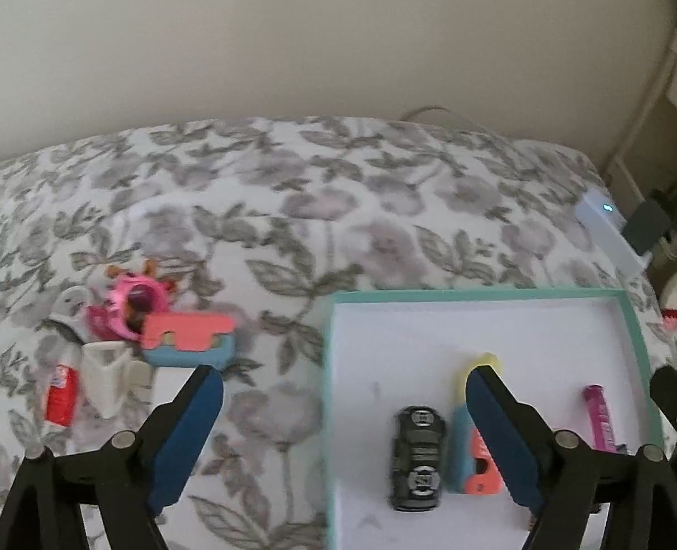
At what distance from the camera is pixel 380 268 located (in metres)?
0.289

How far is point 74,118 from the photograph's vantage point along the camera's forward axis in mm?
392

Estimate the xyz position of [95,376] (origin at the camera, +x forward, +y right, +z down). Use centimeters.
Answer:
(18.9, -17.0, 7.1)

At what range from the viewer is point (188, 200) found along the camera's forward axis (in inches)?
12.67

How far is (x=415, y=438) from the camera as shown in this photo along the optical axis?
0.640ft

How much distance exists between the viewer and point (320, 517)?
0.617 feet

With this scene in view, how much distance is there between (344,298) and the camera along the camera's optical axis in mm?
245

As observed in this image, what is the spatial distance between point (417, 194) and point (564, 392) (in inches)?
9.32

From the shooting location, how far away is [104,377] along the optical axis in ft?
0.613

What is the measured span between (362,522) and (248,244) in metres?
0.242

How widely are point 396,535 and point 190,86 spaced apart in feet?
1.754

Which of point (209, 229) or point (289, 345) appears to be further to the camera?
point (209, 229)

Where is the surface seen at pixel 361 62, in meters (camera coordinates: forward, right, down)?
(0.371, 0.028, -0.267)

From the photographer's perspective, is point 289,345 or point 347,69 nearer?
point 289,345

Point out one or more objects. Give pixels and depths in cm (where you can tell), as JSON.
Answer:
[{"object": "black toy car", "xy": [417, 458], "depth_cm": 18.4}, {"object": "red tube", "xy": [61, 396], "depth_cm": 19.9}, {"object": "coral-and-blue block", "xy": [190, 340], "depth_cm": 22.6}, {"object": "pink ring toy", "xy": [135, 304]}, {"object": "blue-and-coral toy", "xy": [472, 468], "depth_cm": 18.5}, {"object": "pink lighter", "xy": [601, 418], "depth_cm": 19.1}]

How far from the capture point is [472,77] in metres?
0.375

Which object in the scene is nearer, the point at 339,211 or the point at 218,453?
the point at 218,453

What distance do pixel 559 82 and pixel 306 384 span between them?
0.504m
